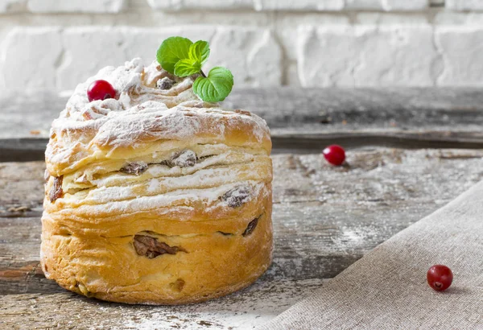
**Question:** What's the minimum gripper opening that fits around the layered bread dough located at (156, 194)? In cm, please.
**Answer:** Around 9.7 centimetres.

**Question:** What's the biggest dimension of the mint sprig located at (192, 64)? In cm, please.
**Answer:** Around 3.7 centimetres.

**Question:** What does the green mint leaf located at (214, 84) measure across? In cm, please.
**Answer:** Around 1.3 centimetres.

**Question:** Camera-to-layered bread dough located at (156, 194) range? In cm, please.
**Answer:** Around 41.0 centimetres.

